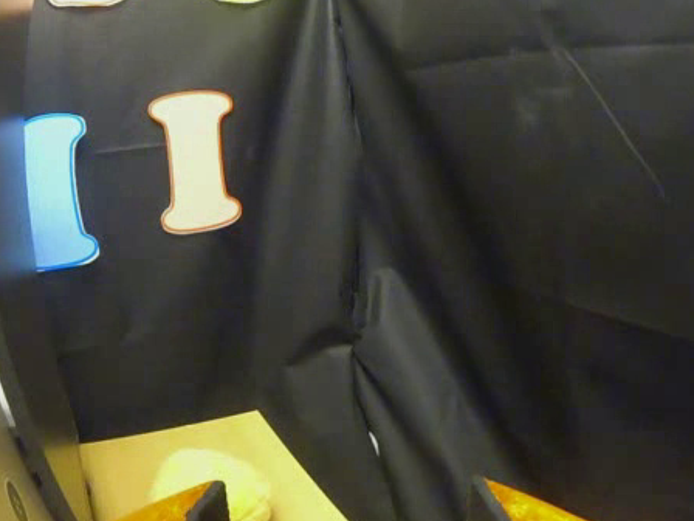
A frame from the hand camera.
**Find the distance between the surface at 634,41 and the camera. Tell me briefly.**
The distance between the lens and the surface at 634,41 is 44.3 cm.

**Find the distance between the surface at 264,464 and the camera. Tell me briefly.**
The distance between the lens and the surface at 264,464 is 70.3 cm.

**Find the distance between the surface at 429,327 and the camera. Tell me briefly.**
The distance between the lens and the surface at 429,327 is 87.6 cm.

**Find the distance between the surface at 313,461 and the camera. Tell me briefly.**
The distance between the lens and the surface at 313,461 is 100.5 cm.

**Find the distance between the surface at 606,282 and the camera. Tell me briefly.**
The distance between the lens and the surface at 606,282 is 54.7 cm.

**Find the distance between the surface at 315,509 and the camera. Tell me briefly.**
The distance between the lens and the surface at 315,509 is 59.2 cm.

